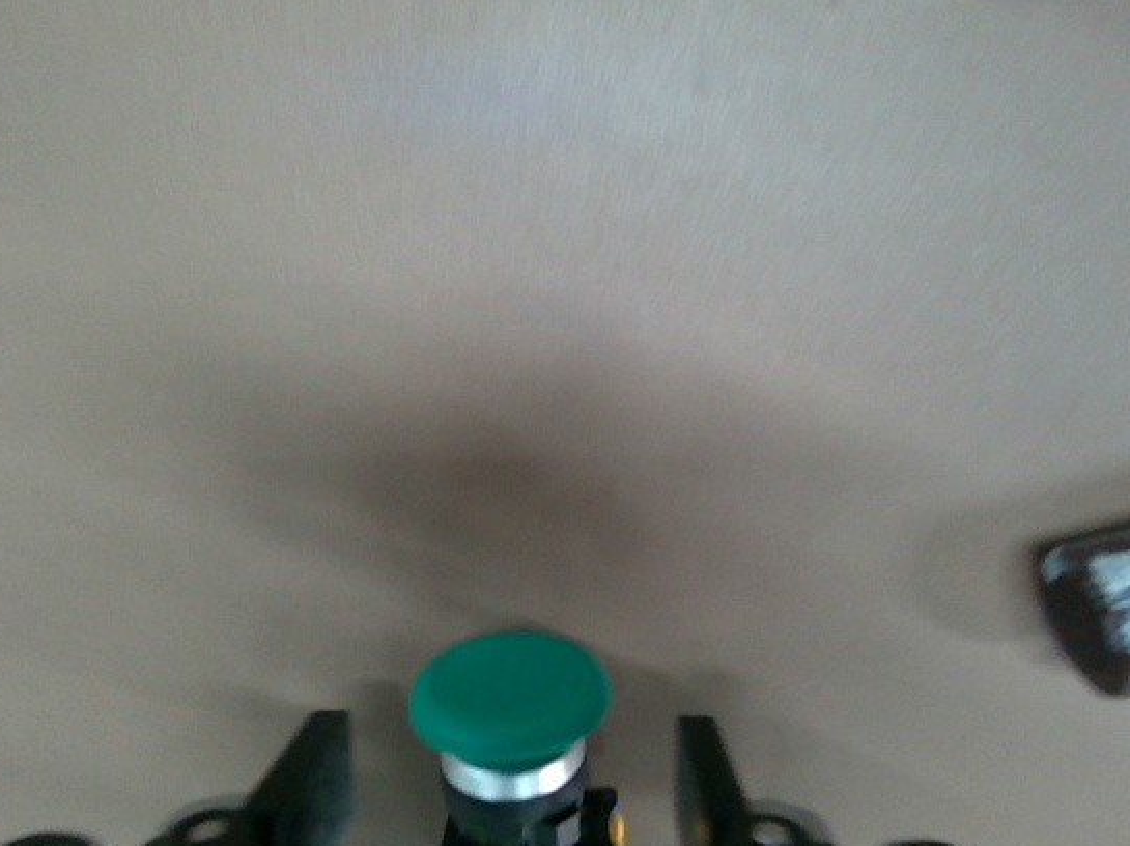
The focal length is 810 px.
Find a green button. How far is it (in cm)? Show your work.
Location: (513, 697)
Endpoints: (409, 700), (608, 700)
Size in pixels = 608 − 409 = 199 px
Actual size ≈ 3.8 cm
Distance = focal length × actual size / size in pixels = 810 × 3.8 / 199 = 15.5 cm
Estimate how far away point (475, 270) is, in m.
0.15
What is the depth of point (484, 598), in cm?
16.9
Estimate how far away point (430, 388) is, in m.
0.16
